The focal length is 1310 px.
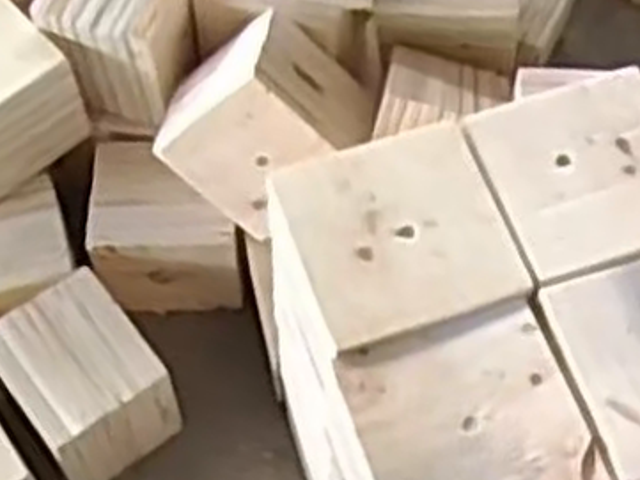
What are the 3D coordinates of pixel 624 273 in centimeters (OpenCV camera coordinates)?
(13.1, 1.4, 55.7)

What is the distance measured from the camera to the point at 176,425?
83.7 cm

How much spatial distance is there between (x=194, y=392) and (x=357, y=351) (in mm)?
339

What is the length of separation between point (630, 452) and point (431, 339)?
0.093 m

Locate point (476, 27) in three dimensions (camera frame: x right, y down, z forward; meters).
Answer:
(0.099, -0.135, 0.825)

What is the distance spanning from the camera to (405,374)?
0.537m

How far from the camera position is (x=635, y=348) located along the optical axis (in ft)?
1.776

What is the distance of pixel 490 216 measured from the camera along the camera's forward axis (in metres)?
0.571

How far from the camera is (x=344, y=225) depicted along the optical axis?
566 mm

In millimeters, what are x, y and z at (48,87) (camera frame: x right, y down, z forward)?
(-166, -93, 807)

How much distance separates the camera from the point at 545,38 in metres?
0.905

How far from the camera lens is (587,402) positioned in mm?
530

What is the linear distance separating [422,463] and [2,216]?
16.01 inches

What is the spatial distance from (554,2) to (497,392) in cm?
45.2

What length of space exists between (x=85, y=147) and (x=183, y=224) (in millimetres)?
87

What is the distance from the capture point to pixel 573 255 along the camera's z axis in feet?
1.843

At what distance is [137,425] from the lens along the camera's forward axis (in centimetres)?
80.5

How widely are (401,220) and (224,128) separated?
8.56 inches
